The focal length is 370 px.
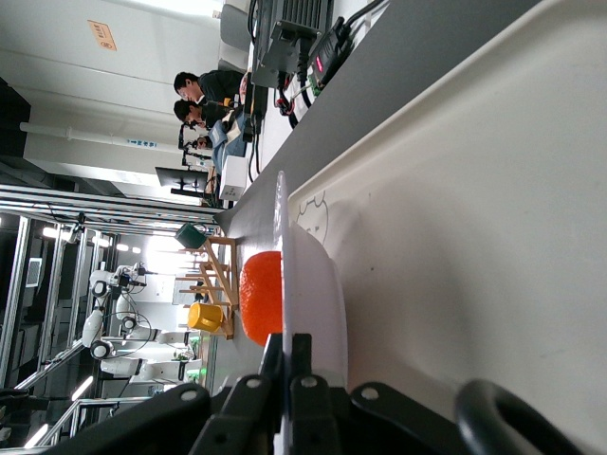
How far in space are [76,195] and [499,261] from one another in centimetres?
147.5

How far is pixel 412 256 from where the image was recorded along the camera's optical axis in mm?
187

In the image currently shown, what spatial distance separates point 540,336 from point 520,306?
0.45 inches

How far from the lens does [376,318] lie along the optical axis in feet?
0.709

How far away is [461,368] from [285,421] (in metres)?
0.072

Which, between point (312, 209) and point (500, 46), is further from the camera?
point (312, 209)

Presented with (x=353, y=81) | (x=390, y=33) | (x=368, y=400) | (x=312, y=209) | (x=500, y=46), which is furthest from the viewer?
(x=312, y=209)

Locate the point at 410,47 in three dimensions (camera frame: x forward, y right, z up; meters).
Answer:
(0.216, 0.061, 0.107)

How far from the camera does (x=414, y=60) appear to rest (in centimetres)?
20.8

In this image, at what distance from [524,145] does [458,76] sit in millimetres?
43

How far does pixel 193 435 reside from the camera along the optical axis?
0.108m

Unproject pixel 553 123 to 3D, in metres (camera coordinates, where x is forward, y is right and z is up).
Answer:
(0.116, 0.079, 0.034)

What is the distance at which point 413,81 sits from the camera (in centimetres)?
20.8

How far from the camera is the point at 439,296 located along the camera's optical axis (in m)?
0.162

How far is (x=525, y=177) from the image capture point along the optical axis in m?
0.125

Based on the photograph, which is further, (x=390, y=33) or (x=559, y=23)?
(x=390, y=33)

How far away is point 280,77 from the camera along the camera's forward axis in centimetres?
53.1

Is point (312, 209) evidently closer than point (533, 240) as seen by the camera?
No

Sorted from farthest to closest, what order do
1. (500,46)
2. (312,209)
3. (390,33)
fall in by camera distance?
1. (312,209)
2. (390,33)
3. (500,46)

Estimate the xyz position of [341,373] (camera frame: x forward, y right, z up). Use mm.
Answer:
(171, 17, -68)

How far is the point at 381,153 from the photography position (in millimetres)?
229

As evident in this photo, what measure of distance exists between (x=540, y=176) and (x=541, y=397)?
6.9 cm

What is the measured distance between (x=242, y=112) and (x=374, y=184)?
1041 mm
